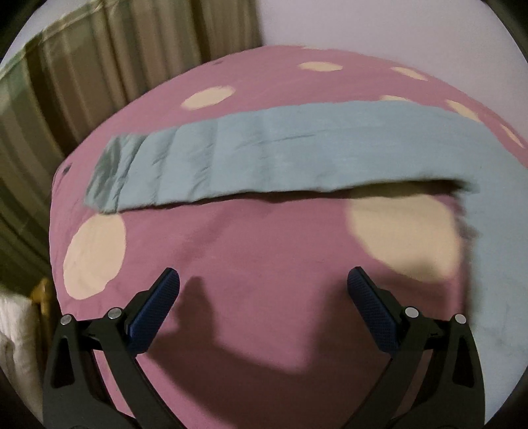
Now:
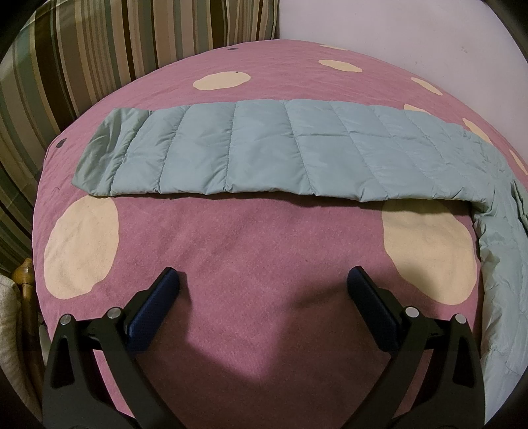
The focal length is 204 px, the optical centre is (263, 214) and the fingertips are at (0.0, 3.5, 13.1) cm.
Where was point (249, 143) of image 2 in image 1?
[227, 154]
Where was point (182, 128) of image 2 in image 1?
[172, 148]
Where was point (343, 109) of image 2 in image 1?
[313, 110]
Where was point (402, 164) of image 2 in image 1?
[367, 153]
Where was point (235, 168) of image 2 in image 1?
[214, 177]
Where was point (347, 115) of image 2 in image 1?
[316, 115]
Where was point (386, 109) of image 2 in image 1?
[360, 103]
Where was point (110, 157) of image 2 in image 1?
[114, 179]
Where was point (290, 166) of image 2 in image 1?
[259, 169]
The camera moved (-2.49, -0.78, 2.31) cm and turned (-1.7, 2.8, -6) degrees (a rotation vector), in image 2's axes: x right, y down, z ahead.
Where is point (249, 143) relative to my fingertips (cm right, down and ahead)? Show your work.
Match in image 1: (227, 154)
Lens distortion: small
With the camera's turn undone = (227, 154) rotated by (1.7, -2.8, 6) degrees = (223, 143)
Parallax in x = 223 - 249 = -26 px
Pixels from centre = 223 - 263 = -40 px
Depth = (focal length * move right - pixels from centre * move ahead) / parallax = (204 * (-2.49) - (-40) * 2.31) / (-26) = (-507.96 - (-92.4)) / (-26) = -415.56 / (-26) = 16.0 cm
Right of the camera ~ -1.2 cm
Down from the camera ~ -5.8 cm
From the fingertips = (right, down, depth) - fingertips = (-1.2, -5.8, 16.0) - (0.0, 3.5, 13.1) = (-1.2, -9.3, 2.9) cm
Would closing now pinch that exact spot? no
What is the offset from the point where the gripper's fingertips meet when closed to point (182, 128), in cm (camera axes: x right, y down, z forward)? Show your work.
Match in image 1: (172, 148)
Lens distortion: too large to triangulate
Depth ~ 17.4 cm
Right of the camera ~ -7.8 cm
Down from the camera ~ -8.3 cm
From the fingertips = (right, down, depth) - fingertips = (-7.8, -8.3, 17.4) - (0.0, 3.5, 13.1) = (-7.8, -11.8, 4.3) cm
Would closing now pinch that exact spot? no
